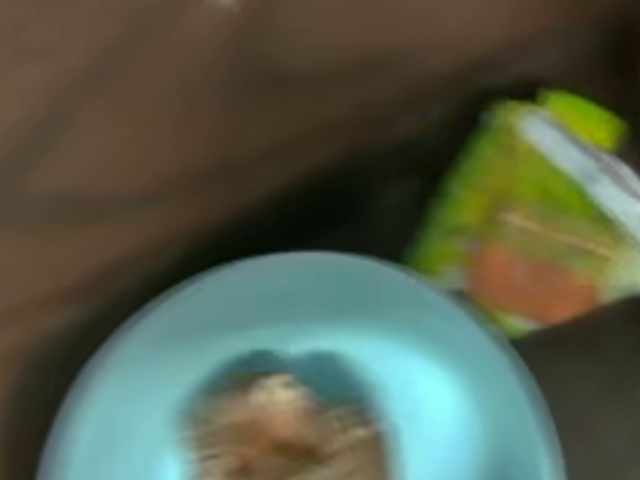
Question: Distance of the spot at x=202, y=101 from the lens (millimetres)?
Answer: 295mm.

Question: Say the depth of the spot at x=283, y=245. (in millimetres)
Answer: 273mm.

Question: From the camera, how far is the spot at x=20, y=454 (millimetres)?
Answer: 271mm.

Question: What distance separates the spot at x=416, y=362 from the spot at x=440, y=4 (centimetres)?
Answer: 12.6cm.

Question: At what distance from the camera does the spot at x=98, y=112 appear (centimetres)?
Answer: 30.2cm.

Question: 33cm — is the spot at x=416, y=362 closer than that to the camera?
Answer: Yes.

